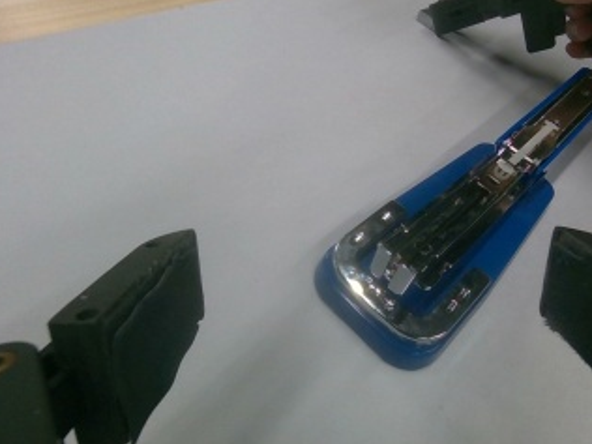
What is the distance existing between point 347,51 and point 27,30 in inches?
8.27

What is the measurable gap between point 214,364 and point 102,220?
0.256 feet

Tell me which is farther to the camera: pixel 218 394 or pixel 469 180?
pixel 469 180

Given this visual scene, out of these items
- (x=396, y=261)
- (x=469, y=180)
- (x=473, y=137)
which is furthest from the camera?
(x=473, y=137)

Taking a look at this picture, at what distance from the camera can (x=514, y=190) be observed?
0.174 m

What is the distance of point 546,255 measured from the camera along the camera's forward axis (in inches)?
7.32

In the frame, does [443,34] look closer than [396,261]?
No

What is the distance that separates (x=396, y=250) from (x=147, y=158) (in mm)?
128

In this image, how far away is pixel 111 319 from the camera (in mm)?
65

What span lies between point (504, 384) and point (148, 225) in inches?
6.08

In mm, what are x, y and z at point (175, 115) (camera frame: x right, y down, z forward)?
(-62, -56, 218)

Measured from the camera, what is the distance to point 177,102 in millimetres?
224

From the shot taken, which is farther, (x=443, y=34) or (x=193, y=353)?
(x=443, y=34)

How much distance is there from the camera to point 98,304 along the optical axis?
0.068 meters

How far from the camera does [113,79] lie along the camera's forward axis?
0.751ft

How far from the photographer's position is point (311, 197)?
7.60 inches

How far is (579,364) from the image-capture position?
154mm

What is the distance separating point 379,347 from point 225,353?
2.16 inches

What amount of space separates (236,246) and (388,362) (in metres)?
0.076

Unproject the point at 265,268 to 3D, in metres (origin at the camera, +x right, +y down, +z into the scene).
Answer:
(-0.012, 0.019, 0.168)

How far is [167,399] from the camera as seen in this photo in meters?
0.135

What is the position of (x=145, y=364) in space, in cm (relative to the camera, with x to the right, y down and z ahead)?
(-2.6, 2.5, 7.4)

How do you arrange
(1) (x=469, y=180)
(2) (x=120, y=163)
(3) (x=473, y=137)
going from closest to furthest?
1. (1) (x=469, y=180)
2. (2) (x=120, y=163)
3. (3) (x=473, y=137)
